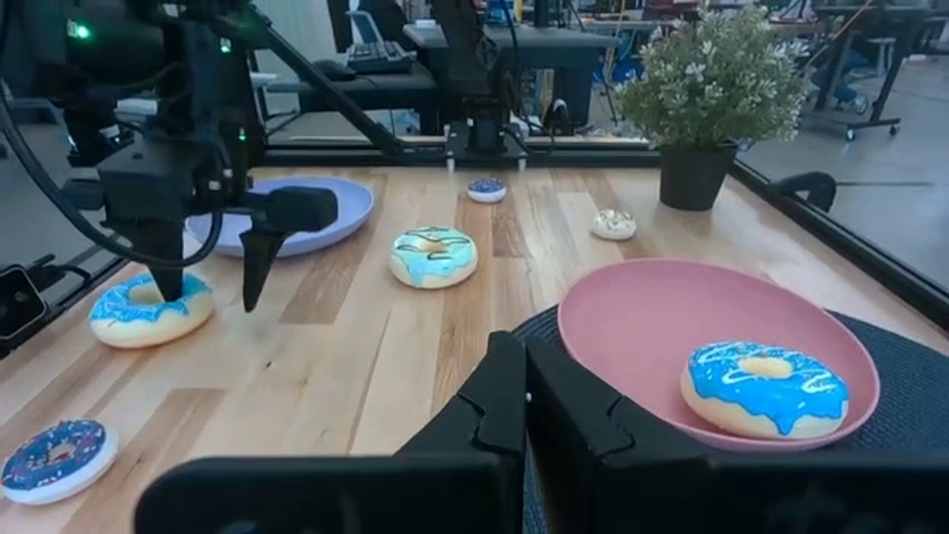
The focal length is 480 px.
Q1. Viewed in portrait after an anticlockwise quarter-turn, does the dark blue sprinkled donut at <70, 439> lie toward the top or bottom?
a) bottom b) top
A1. a

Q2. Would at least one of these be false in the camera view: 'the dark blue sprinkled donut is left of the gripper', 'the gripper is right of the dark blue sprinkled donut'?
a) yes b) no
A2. b

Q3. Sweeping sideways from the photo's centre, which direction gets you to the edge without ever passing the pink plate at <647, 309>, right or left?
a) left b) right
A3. a

